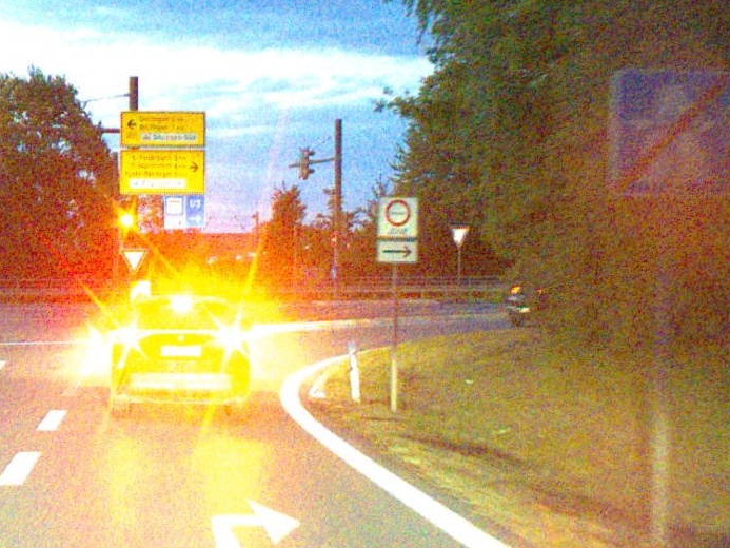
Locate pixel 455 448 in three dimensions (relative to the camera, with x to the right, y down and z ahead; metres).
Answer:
(1.08, 2.01, 20.83)

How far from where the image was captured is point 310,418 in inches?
928

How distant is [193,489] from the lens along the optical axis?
14742 mm

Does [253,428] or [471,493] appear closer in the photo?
[471,493]

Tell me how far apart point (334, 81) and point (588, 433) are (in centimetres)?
700

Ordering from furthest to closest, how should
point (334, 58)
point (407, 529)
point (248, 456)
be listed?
point (334, 58)
point (248, 456)
point (407, 529)

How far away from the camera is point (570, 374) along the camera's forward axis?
24758 millimetres

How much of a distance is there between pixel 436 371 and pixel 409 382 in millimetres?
2104

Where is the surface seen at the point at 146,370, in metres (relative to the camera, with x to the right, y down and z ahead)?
(-2.74, 1.16, 21.30)

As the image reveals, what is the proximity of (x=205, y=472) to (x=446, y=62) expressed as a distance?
1541 cm

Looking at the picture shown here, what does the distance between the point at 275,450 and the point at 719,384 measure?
16.7 ft

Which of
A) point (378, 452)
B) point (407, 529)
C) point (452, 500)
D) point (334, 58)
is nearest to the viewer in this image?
point (407, 529)

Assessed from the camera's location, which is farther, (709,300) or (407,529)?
(709,300)

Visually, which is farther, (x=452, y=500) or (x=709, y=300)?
(x=709, y=300)

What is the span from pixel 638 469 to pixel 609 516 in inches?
161

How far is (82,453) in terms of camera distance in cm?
1766

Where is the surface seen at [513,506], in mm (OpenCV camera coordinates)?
(1206, 1818, 14199)

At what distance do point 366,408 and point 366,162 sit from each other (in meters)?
3.56

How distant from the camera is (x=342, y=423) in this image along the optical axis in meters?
23.0

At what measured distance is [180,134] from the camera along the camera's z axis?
49.6 m

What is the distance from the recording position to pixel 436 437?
22.9 m

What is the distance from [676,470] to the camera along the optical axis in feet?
58.0

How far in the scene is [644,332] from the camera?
23558 millimetres
